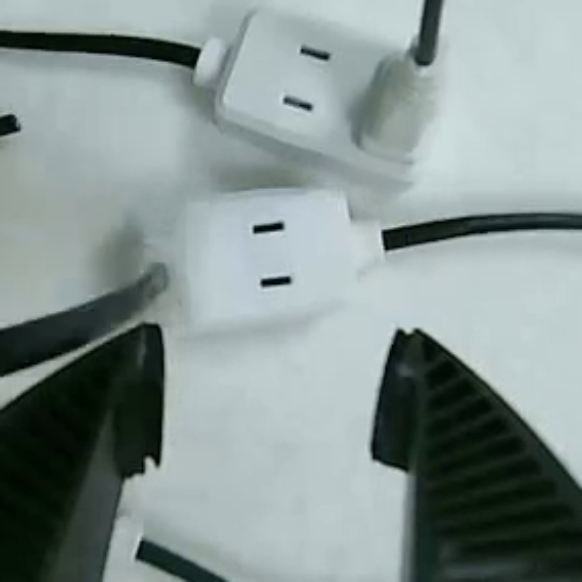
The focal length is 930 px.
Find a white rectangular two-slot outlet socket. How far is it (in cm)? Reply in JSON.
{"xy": [267, 259], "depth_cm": 20.0}
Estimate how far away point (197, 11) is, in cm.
22.7
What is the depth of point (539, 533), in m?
0.09
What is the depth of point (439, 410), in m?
0.11
